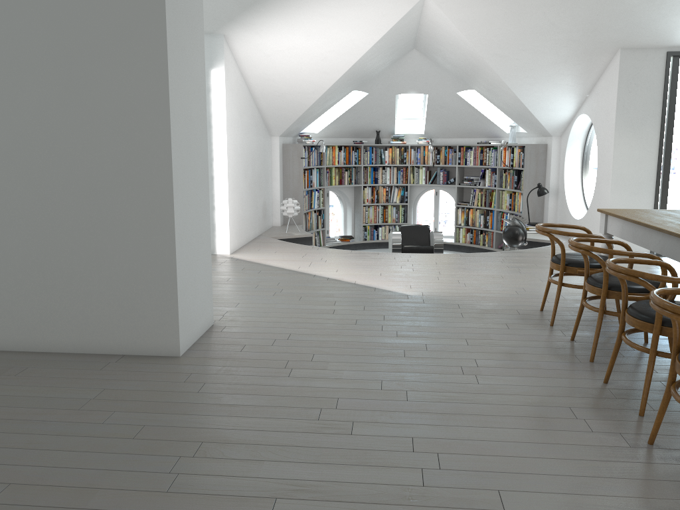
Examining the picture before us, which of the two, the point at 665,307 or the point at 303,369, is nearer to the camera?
the point at 665,307

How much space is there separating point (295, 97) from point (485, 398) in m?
6.04

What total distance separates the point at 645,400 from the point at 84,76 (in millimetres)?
3575

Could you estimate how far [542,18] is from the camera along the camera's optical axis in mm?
6365

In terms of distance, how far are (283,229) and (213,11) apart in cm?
383

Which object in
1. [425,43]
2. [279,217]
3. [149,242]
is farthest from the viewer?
[279,217]

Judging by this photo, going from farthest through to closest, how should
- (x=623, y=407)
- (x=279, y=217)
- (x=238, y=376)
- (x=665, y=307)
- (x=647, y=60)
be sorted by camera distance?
(x=279, y=217), (x=647, y=60), (x=238, y=376), (x=623, y=407), (x=665, y=307)

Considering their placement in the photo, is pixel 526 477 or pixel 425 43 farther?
pixel 425 43

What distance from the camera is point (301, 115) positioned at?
8.85 metres

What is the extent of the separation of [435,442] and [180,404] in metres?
1.32

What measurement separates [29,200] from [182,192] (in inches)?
37.0

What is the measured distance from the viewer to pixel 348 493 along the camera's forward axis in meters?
2.27

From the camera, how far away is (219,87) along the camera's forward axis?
696 centimetres

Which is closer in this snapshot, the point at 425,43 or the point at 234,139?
the point at 234,139

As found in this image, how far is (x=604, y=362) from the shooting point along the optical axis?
144 inches

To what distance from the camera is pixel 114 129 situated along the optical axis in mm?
3557

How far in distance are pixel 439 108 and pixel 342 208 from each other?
10.7 metres

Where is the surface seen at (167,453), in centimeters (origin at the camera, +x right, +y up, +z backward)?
(-75, -94, -257)

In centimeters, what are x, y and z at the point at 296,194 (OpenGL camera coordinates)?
(-74, 73, -999)

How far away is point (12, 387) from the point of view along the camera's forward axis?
326 centimetres

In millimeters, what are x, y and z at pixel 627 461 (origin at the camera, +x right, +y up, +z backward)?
(1227, -954, -2509)

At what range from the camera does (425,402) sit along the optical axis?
308 cm

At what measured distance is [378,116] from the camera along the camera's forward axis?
1101 centimetres
